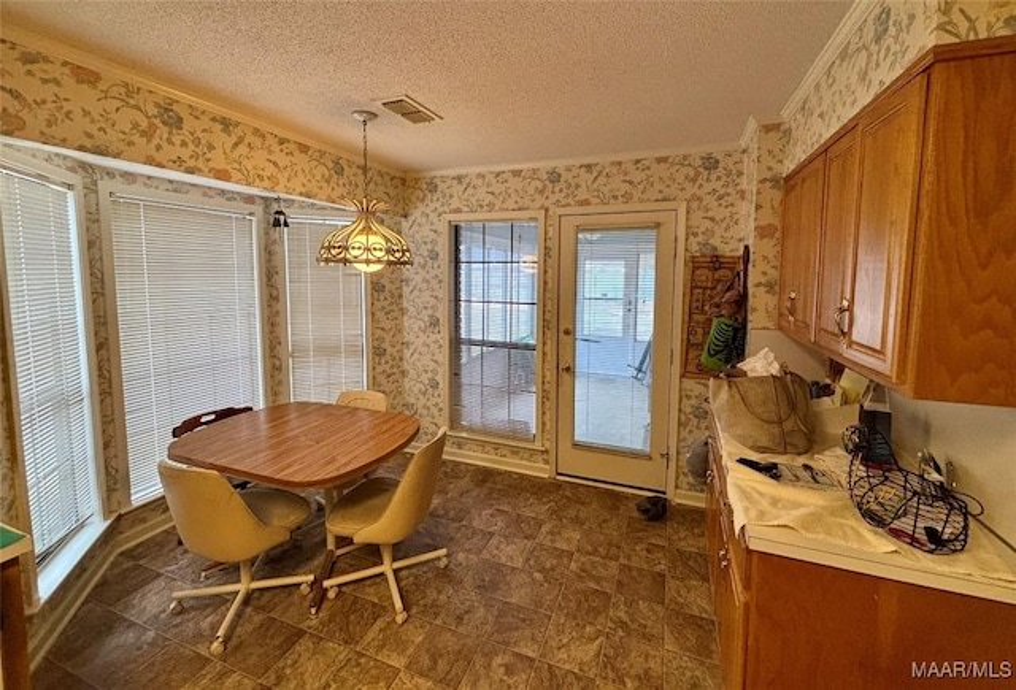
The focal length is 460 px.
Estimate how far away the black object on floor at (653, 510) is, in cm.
305.5
